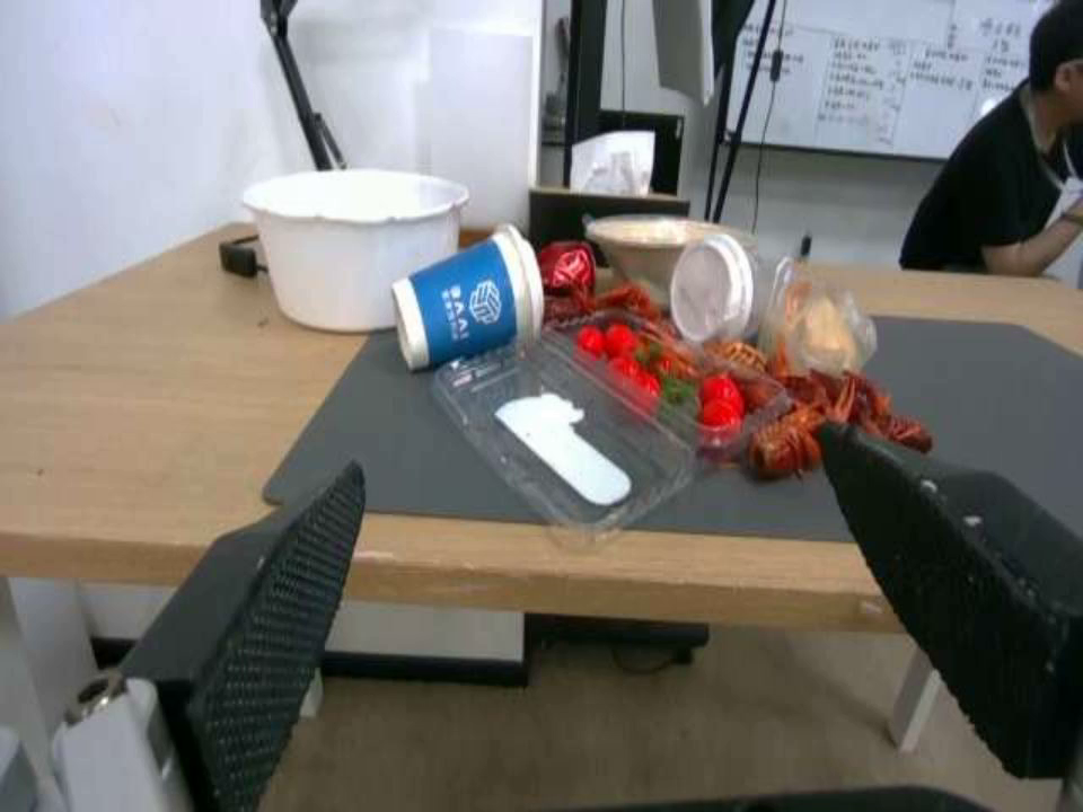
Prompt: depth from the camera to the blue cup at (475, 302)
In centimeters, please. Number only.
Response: 44.6

